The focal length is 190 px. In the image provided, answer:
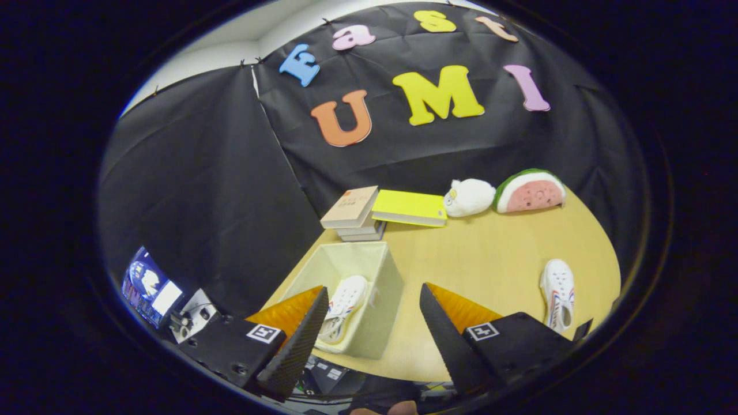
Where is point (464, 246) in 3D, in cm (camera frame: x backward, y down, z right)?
(-50.1, 12.0, 26.9)

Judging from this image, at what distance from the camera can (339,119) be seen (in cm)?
83.9

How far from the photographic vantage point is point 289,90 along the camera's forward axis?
80.6 centimetres

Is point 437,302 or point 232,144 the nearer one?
point 437,302

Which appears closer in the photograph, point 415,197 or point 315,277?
point 315,277

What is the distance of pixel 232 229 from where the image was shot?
2.400ft

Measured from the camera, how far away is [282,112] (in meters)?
0.863

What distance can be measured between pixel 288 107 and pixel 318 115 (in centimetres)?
24.1

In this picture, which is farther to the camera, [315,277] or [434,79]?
[434,79]

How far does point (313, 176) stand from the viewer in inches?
41.79

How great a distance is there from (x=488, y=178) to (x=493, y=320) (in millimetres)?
867

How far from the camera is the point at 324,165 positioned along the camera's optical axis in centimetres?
99.9

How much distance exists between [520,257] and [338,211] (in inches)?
25.31

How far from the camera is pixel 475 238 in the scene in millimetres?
509

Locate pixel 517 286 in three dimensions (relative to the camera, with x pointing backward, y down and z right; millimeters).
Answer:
(-297, 200, 333)

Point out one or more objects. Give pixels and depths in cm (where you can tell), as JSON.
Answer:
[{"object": "cream storage box", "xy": [373, 287]}, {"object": "round-edged wooden table", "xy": [490, 253], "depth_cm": 43.1}, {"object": "watermelon-slice plush", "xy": [530, 191], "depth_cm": 44.5}, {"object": "lit screen", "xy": [151, 287]}, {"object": "small white plush", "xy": [470, 197], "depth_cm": 57.4}, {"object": "yellow book", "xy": [410, 209], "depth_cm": 65.5}]

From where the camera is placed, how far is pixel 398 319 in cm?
35.3

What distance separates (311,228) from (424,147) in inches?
33.65
